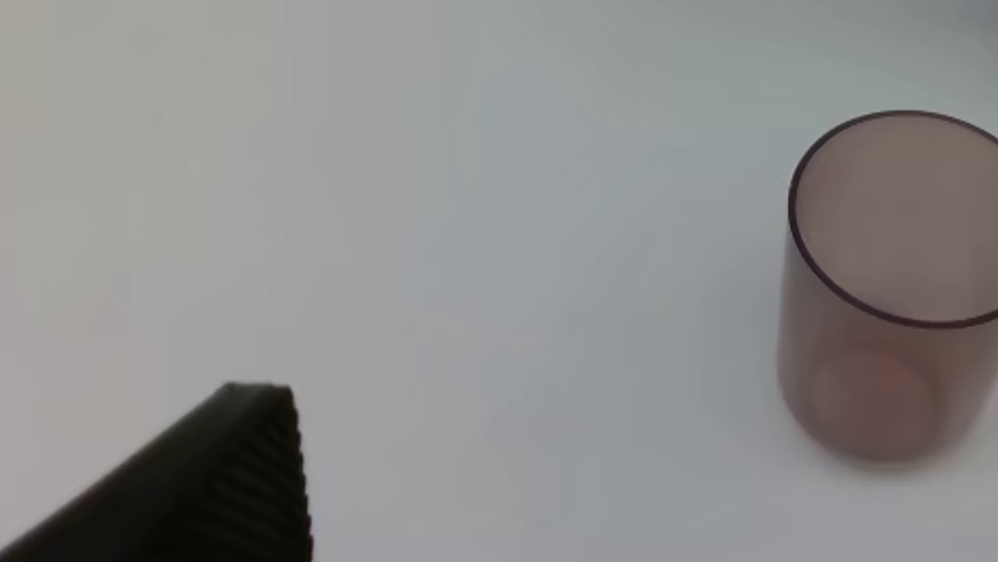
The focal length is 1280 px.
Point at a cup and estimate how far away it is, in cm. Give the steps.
Pixel: (922, 234)
Endpoints: (905, 459), (929, 114)
Size in pixels = √((929 − 905)² + (459 − 114)²) = 346 px
Actual size ≈ 9.9 cm
Depth = focal length × actual size ÷ size in pixels = 1280 × 9.9 ÷ 346 = 36.6 cm
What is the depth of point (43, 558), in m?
0.088
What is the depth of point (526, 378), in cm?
39.7
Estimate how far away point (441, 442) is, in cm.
38.2
